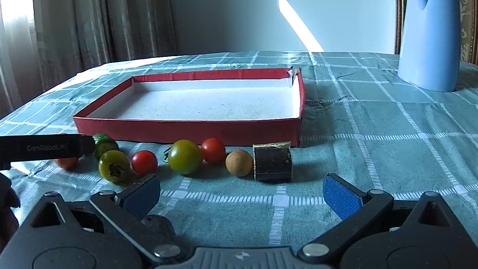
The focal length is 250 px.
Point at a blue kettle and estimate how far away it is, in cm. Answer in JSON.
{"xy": [428, 32], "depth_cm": 37.1}
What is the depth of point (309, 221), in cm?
17.2
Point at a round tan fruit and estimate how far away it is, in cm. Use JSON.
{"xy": [240, 163], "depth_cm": 22.7}
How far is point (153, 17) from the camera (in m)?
1.315
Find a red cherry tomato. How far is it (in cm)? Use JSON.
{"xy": [143, 162], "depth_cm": 23.5}
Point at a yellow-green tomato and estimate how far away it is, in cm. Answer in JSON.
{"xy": [113, 166], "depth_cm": 22.2}
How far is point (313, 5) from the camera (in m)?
1.056
